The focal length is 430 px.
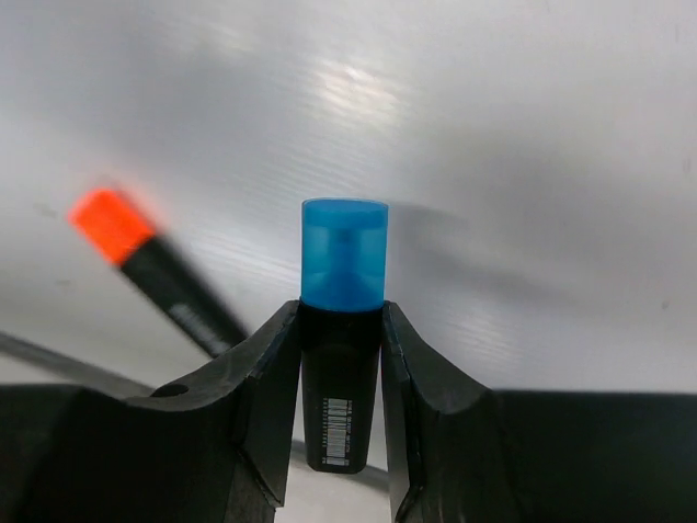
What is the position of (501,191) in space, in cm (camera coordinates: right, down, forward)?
(6.9, -3.1, 19.1)

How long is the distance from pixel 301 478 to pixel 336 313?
155mm

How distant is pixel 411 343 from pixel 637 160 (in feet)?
0.477

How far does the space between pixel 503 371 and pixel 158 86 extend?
0.713 ft

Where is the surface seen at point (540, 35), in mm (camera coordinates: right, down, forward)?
(79, -93, 173)

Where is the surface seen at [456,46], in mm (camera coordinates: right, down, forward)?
(46, -91, 179)

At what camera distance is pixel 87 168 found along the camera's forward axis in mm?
221

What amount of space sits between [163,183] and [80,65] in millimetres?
68

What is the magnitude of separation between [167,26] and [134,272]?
0.117m

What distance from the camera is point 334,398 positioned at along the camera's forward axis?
14.5 centimetres

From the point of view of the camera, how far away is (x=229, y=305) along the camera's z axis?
0.227m

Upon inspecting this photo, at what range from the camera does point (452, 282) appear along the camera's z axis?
20.5cm

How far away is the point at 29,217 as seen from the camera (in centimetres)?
23.4

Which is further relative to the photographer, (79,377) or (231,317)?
(79,377)

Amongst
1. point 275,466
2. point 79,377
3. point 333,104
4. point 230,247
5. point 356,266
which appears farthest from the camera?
point 79,377

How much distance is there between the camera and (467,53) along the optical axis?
179mm

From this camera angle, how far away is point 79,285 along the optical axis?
0.240 metres

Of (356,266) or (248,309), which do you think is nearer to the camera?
(356,266)

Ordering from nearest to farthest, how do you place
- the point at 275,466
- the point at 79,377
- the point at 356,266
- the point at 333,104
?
the point at 275,466, the point at 356,266, the point at 333,104, the point at 79,377

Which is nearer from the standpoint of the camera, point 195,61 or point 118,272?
point 195,61

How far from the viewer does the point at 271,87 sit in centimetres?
19.6

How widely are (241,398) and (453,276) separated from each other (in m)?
0.148

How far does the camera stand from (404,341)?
0.105 metres
